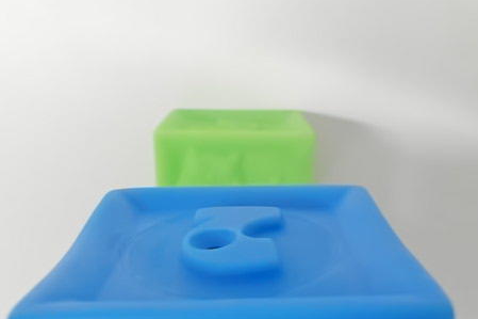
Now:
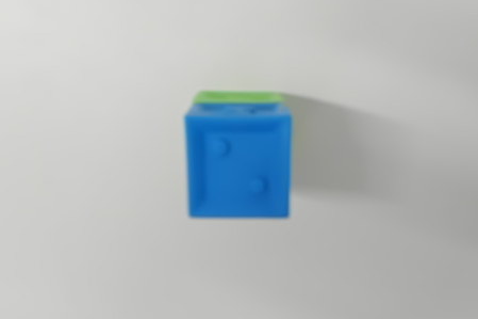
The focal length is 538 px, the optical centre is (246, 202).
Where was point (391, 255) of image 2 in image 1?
out of view
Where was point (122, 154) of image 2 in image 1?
[53, 208]
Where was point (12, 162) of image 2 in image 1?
out of view
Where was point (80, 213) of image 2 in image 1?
out of view
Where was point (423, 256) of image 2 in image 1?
out of view
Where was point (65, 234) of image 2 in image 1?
out of view
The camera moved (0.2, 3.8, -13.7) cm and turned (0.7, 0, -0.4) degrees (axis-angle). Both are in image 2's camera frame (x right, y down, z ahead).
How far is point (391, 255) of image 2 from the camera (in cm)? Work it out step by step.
In image 1: out of view, so can't triangulate
Depth by eye: about 39.1 cm
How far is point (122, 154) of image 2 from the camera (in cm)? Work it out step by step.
In image 1: (53, 208)
Lens distortion: small
Without the rotation = (53, 208) rotated by (-0.7, 0, 0.4) degrees = (53, 213)
Parallax in x = 53 - 122 = -69 px
Pixels from centre = 53 - 246 = -193 px
Depth = (focal length * move right - pixels from centre * move ahead) / parallax = (538 * 0.2 - (-193) * (-13.7)) / (-69) = (107.6 - 2644.1) / (-69) = -2536.5 / (-69) = 36.8 cm
